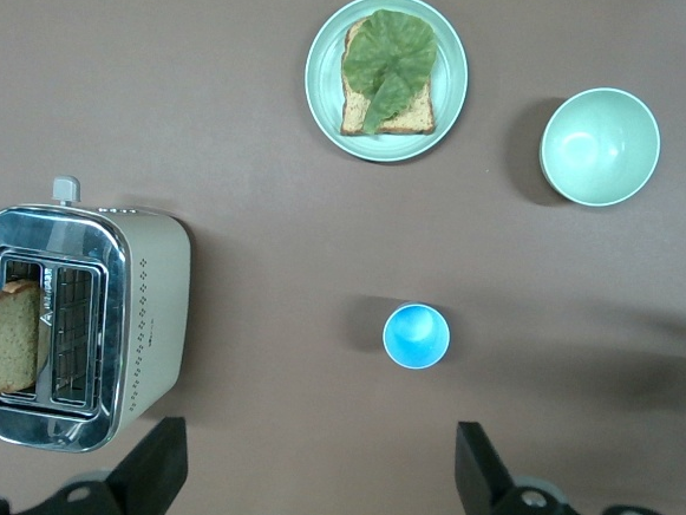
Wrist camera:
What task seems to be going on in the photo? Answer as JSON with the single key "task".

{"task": "making a sandwich"}

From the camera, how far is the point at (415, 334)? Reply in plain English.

59.6 centimetres.

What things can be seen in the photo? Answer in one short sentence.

A toaster with bread in it, a plate with bread and a green leaf, a green bowl, a blue cup and parts of a dark gripper are on or above a grey-brown surface.

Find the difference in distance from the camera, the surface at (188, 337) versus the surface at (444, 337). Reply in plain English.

Close to 8.6 centimetres.

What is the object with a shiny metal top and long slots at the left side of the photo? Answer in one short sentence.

It is a toaster.

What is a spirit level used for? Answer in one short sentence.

A spirit level is used to check whether a surface is perfectly horizontal or vertical.

